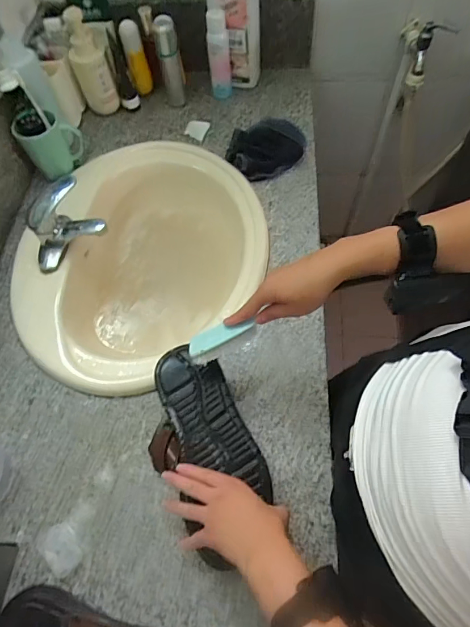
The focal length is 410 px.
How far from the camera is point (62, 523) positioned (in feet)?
1.782

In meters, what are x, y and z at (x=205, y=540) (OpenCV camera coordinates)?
(-0.033, 0.254, 0.463)

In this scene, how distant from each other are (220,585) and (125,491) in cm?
17.0

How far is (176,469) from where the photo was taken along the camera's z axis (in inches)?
20.81

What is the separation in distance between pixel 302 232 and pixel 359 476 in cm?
46.0

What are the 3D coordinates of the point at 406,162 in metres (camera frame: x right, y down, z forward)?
(0.484, -0.427, 1.164)

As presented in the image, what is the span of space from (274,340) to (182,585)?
35.0 cm

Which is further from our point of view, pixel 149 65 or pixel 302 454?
pixel 149 65

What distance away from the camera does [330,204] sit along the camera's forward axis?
4.304 feet

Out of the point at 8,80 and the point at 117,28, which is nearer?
the point at 8,80

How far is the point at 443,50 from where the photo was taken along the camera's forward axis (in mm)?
861

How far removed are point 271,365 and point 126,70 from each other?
689mm

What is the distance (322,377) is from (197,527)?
272 millimetres

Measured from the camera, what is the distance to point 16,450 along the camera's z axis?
0.597 m

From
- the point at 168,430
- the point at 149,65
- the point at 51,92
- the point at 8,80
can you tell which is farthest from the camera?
the point at 149,65

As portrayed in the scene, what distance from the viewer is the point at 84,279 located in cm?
76.0

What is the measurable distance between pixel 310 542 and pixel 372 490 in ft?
0.646

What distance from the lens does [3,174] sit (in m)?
0.749

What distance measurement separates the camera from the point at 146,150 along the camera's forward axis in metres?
0.832

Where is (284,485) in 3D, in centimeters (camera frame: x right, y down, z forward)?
(6.6, 23.2, 55.5)

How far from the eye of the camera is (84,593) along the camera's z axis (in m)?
0.511

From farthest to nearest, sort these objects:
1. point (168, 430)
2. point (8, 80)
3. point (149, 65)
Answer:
1. point (149, 65)
2. point (8, 80)
3. point (168, 430)

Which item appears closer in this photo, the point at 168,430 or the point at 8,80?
the point at 168,430
